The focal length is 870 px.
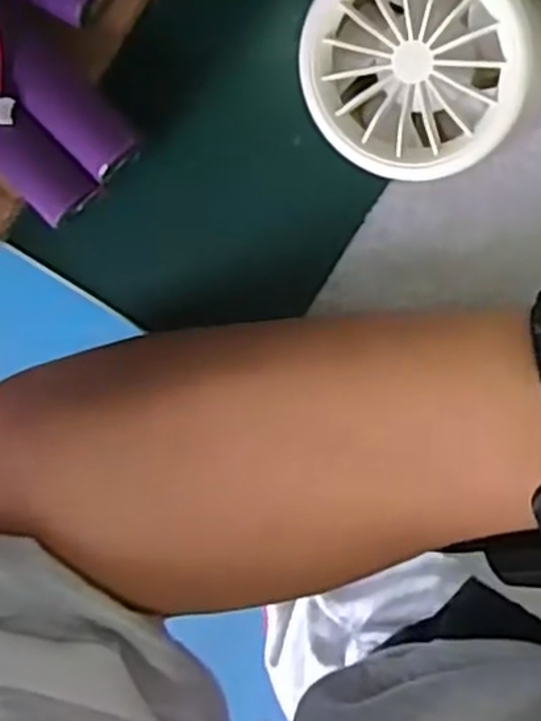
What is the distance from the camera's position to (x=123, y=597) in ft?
0.757

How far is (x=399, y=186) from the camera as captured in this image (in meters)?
0.243

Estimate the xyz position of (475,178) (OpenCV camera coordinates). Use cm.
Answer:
(5.9, -5.2, 23.7)

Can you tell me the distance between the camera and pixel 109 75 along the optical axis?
0.255m

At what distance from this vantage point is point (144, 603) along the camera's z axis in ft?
0.762

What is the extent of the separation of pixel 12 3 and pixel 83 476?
126 millimetres

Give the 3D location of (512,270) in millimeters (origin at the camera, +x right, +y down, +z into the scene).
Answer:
(70, -26, 242)

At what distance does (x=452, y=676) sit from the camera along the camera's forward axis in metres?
0.286

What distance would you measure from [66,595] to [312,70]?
5.43 inches

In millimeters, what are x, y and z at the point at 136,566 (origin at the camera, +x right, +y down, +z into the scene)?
(-31, 47, 225)

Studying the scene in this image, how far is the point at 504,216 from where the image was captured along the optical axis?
0.239 metres

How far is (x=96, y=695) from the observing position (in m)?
0.217

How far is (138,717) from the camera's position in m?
0.225

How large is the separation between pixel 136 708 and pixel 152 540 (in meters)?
0.039

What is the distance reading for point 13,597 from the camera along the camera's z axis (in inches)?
8.88

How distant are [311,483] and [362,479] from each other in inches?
0.52

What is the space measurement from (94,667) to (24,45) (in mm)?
159
